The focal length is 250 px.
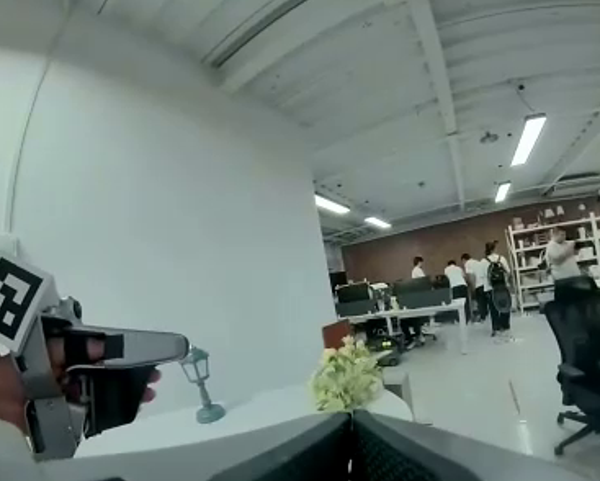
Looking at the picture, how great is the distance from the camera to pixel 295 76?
6.026 ft

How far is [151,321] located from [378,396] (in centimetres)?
95.3

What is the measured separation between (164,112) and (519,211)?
5.791 metres

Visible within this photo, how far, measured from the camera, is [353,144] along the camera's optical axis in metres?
2.846

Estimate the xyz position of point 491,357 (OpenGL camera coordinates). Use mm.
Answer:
(2420, -1440, -2307)

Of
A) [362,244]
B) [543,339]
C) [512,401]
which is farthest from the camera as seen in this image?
[362,244]

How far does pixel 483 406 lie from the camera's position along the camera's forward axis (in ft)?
4.733

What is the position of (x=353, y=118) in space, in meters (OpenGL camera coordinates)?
(0.490, 1.235, -2.405)

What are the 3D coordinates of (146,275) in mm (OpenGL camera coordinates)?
(-661, -125, -1021)

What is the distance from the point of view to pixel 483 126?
232.0 centimetres

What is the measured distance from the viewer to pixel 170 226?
1178 millimetres

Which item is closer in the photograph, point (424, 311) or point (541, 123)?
point (541, 123)

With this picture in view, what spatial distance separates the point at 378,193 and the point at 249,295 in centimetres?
360.2

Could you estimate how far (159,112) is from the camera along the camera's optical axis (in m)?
1.254

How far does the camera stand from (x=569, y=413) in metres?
0.780

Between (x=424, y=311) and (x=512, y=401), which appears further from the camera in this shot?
(x=424, y=311)

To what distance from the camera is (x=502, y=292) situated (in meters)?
3.009

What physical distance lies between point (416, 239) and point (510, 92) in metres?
3.382

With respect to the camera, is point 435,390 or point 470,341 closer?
point 435,390

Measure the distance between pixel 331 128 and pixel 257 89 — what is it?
88.7cm

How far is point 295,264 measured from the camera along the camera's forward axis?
1830mm

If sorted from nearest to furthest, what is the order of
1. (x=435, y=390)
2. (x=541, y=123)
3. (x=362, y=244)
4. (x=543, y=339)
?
(x=541, y=123), (x=435, y=390), (x=543, y=339), (x=362, y=244)

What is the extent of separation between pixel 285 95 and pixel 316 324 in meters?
1.879
